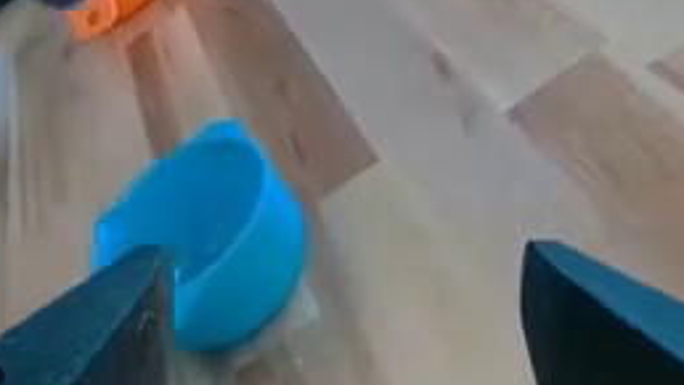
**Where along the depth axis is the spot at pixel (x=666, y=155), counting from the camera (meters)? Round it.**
0.26

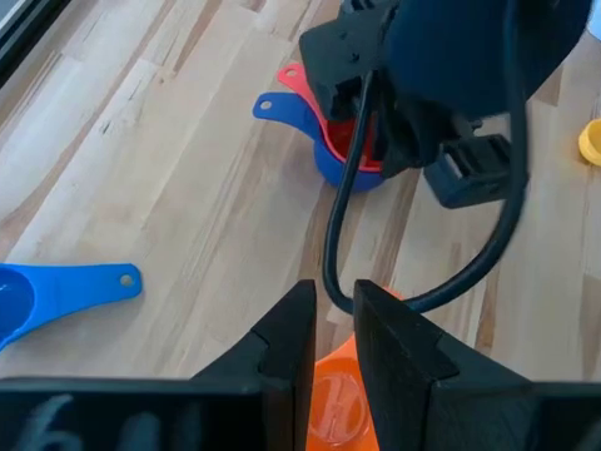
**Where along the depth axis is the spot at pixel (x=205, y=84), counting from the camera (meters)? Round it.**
0.41

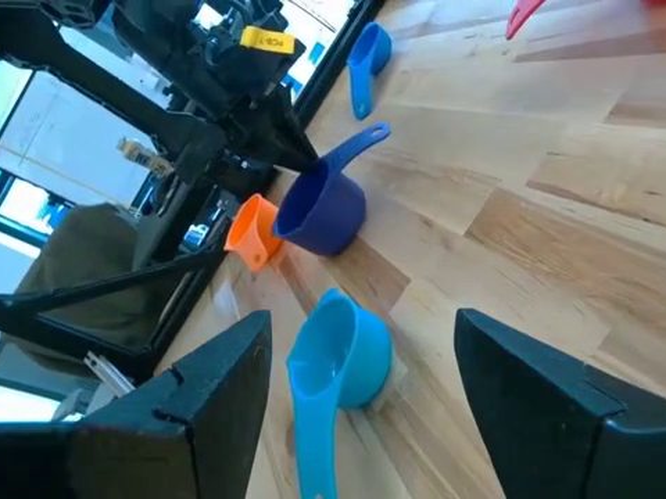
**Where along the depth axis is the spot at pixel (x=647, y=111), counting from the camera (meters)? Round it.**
0.23

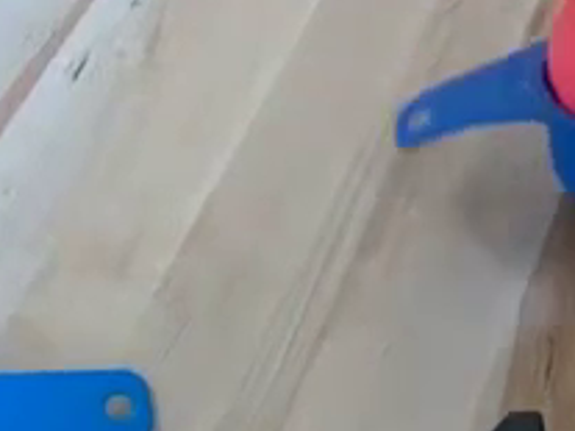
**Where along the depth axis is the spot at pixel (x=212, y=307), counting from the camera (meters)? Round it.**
0.37

